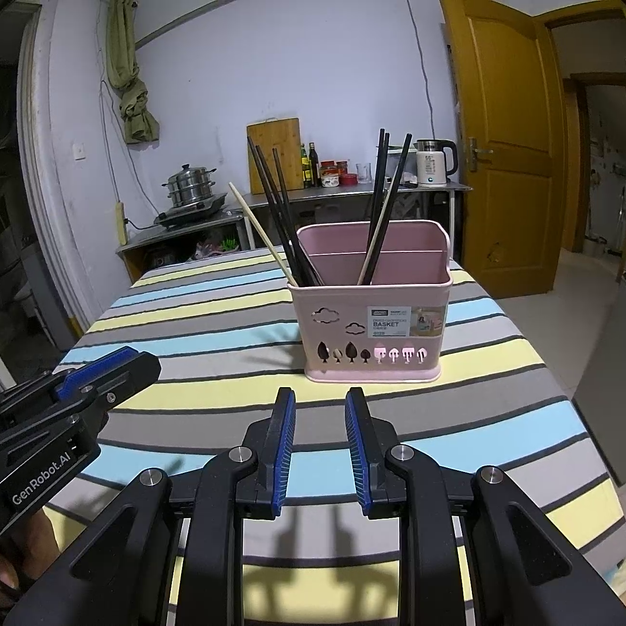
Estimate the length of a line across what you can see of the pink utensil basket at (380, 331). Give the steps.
True span ≈ 14.0 cm
Edge pixels: (293, 303), (447, 300)
Apparent span = √((447 − 293)² + (303 − 300)²) = 154 px
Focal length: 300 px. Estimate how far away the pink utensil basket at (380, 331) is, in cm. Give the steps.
Distance from the camera = focal length × true span ÷ apparent span = 300 × 14.0 ÷ 154 = 27.3 cm
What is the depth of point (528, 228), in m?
1.429
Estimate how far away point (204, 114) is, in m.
1.388
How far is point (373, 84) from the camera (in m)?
1.308
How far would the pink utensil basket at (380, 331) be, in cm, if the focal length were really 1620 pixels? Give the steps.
Distance from the camera = focal length × true span ÷ apparent span = 1620 × 14.0 ÷ 154 = 147.3 cm
